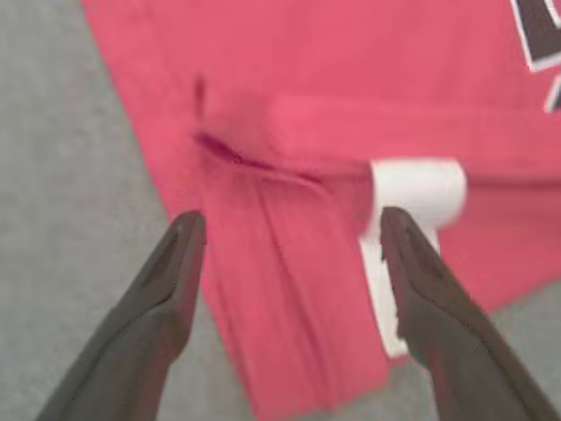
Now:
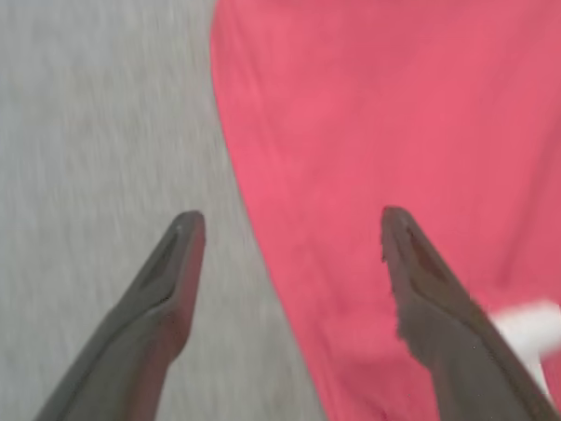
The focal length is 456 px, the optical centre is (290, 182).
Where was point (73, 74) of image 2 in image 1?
out of view
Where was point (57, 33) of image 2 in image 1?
out of view
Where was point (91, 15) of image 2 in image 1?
out of view
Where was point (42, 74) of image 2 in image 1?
out of view
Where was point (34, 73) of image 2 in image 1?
out of view
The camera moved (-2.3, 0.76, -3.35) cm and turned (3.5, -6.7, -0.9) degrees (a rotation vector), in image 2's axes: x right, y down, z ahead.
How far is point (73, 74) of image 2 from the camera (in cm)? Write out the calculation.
Match in image 1: out of view, so can't triangulate
Depth ≈ 16.1 cm
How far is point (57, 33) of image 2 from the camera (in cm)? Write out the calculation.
Match in image 1: out of view, so can't triangulate
Depth ≈ 16.3 cm
